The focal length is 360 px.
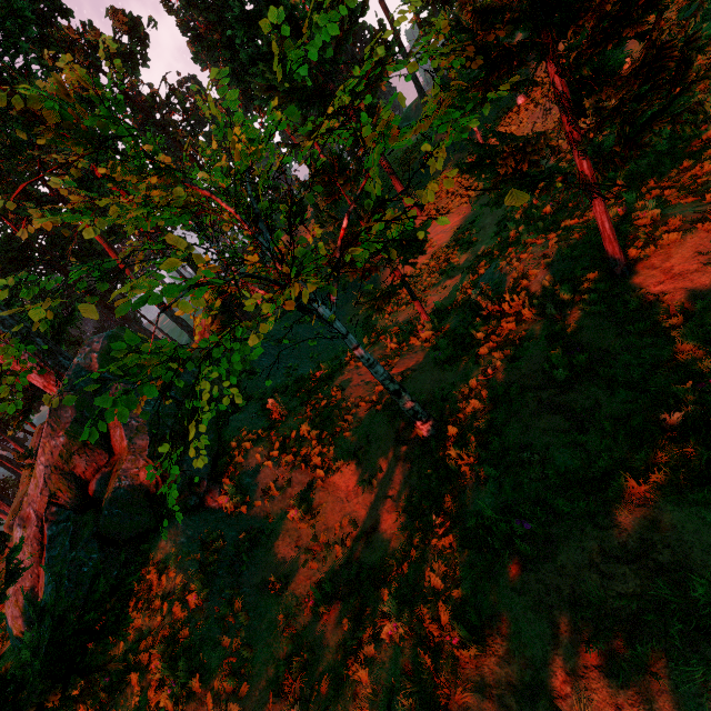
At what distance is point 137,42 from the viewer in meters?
34.6

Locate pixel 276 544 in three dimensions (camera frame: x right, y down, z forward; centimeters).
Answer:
(-175, 418, 784)

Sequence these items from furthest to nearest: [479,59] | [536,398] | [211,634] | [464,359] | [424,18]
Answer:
[424,18] > [464,359] > [211,634] > [536,398] > [479,59]

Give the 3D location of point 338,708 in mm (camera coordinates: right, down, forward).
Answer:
(-219, 4476, 4512)

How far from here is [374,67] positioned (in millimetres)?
18266

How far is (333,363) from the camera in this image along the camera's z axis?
42.5ft

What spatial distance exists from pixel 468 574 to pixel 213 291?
241 inches

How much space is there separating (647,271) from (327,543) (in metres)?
7.69

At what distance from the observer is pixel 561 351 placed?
223 inches

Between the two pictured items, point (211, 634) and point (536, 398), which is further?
point (211, 634)

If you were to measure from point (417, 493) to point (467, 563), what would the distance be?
6.43 feet

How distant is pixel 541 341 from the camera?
6.56 meters

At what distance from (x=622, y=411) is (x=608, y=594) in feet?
7.77

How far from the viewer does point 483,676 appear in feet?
12.2

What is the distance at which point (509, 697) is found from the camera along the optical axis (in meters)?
3.48

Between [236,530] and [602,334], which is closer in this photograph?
[602,334]

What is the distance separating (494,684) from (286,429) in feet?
24.1

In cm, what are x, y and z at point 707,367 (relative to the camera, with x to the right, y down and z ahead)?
(449, 15, 454)

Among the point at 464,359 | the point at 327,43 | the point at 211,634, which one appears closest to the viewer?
the point at 211,634

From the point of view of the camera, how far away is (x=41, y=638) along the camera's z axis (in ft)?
11.4

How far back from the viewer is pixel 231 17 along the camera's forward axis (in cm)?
1802

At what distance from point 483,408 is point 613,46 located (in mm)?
5234

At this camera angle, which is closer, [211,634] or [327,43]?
[211,634]
